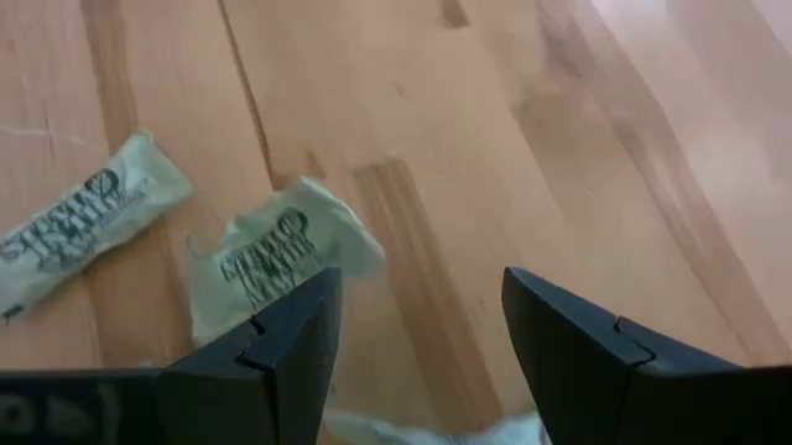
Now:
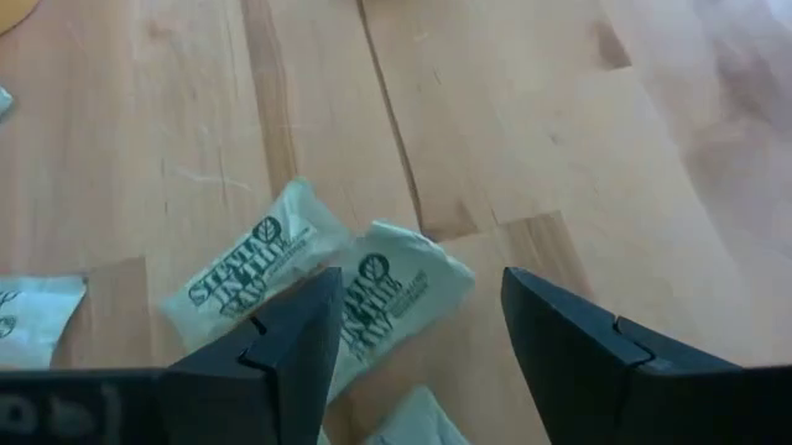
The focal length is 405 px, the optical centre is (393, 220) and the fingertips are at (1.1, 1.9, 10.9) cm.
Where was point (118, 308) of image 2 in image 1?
out of view
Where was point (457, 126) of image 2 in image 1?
[308, 79]
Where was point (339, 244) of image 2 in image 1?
[182, 194]
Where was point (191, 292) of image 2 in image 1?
[3, 247]
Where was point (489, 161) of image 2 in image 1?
[339, 112]
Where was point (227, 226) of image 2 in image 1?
[52, 180]
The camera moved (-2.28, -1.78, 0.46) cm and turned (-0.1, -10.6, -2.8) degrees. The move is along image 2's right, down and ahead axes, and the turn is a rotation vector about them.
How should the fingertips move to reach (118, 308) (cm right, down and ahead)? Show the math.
Same point in image 1: out of view, so can't triangulate
Depth by eye ≈ 12.3 cm
Right of the camera ≈ -8.5 cm
Down from the camera ≈ 2.7 cm
Offset = (right, down, depth) - fingertips = (-8.5, 2.7, 12.3) - (1.1, 1.9, 10.9) = (-9.6, 0.8, 1.4) cm
Would closing now pinch that exact spot? no
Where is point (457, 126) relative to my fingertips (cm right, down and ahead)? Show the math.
Same point in image 1: (308, 79)
Lens distortion: small
Corrected for the turn = (308, 79) rotated by (0.1, 10.6, 2.8) degrees = (391, 79)
Parallax in x = 391 - 457 = -66 px
Pixels from centre = 391 - 393 = -2 px
Depth = (focal length × move right - pixels from centre × move ahead) / parallax = (405 × (-2.28) - (-2) × 0.46) / (-66) = (-923.4 - (-0.92)) / (-66) = -922.48 / (-66) = 14.0 cm
Right of the camera = (x - centre x) × depth / focal length = (457 - 393) × 14.0 / 405 = 2.2 cm
Down from the camera = (y - centre y) × depth / focal length = (126 - 220) × 14.0 / 405 = -3.2 cm
Offset = (right, down, depth) - fingertips = (2.2, -3.2, 14.0) - (1.1, 1.9, 10.9) = (1.1, -5.1, 3.1) cm
Would closing now pinch that exact spot? no
